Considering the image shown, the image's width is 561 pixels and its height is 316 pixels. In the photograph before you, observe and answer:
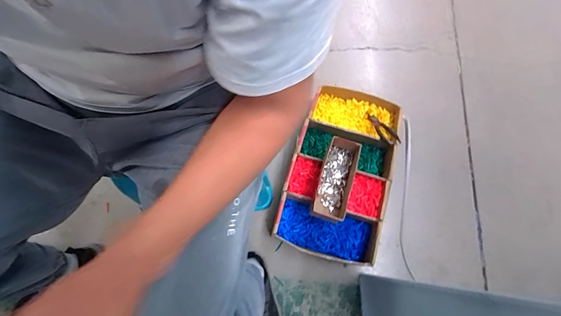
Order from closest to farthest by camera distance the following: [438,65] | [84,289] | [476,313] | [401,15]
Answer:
[84,289] → [476,313] → [438,65] → [401,15]

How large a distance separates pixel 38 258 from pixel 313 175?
67.9 centimetres

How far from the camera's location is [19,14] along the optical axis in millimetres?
241

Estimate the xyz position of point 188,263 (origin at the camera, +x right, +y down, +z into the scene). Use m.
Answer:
(-0.109, 0.126, 0.343)

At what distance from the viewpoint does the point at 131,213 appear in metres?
0.925

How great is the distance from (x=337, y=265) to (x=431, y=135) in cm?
60.0

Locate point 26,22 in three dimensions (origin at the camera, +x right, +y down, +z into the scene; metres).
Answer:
(-0.218, -0.116, 0.248)

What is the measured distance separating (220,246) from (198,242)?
0.100 feet

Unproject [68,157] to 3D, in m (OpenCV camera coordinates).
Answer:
(-0.302, -0.001, 0.412)

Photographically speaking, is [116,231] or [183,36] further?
[116,231]

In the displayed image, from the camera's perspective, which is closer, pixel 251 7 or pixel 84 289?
pixel 251 7

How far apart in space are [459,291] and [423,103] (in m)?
0.756

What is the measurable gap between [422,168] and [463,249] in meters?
0.303

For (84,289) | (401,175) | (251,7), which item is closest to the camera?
(251,7)

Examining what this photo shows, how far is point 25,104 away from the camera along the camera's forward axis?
0.360 m

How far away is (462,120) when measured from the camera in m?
1.041

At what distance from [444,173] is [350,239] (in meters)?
0.450

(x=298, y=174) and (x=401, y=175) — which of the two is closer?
(x=298, y=174)

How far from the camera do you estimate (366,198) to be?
2.820ft

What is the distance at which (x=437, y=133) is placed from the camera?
1.072 meters

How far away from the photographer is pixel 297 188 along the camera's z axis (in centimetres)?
85.6

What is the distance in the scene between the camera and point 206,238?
1.158ft

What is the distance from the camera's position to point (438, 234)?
100.1 cm
